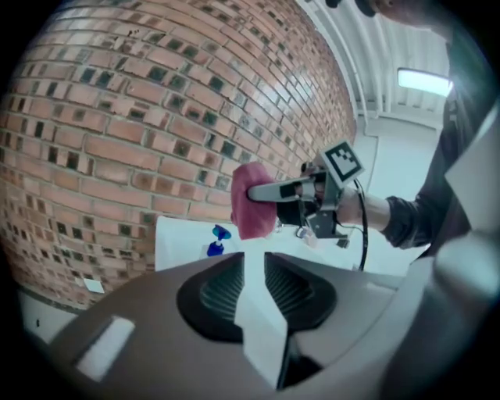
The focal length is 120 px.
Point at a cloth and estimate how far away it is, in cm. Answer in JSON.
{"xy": [252, 202], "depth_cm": 19.3}
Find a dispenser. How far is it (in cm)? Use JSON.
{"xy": [217, 243], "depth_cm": 20.6}
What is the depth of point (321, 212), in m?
0.174
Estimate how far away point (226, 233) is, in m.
0.205
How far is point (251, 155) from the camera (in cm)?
46.1
